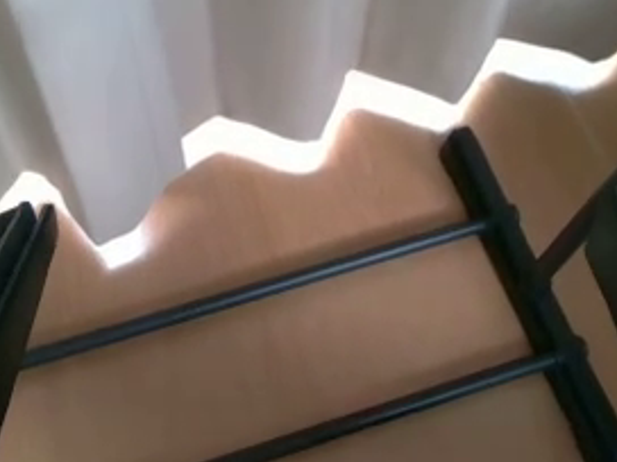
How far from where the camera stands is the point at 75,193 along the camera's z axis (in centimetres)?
68.8

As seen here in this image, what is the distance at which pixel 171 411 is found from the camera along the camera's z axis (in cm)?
75.6

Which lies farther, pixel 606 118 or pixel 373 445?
pixel 606 118

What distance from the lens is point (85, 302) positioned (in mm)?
807

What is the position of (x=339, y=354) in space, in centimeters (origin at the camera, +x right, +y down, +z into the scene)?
(3.2, 13.2, 79.5)

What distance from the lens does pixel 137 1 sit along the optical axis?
0.579 m

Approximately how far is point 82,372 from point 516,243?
0.489 m

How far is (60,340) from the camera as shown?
30.49 inches

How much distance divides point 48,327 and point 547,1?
26.74 inches

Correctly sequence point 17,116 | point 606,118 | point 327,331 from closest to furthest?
point 17,116 → point 327,331 → point 606,118

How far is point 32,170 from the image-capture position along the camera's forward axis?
2.626 feet

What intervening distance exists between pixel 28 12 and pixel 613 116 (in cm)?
74.9

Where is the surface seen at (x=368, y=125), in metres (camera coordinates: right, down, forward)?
(0.074, -0.131, 0.938)

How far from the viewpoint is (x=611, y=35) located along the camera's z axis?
92.9 cm

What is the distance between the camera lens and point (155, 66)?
65.8 centimetres

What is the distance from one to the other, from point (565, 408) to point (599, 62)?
1.506 feet

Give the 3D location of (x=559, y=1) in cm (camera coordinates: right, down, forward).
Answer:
(29.0, -26.7, 88.9)

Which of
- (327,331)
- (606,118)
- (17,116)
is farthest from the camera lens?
(606,118)

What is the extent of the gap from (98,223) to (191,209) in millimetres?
146

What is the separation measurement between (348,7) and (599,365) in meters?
0.455

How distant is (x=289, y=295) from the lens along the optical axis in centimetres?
82.5

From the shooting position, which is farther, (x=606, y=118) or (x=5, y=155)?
(x=606, y=118)

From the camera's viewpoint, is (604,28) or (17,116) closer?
(17,116)
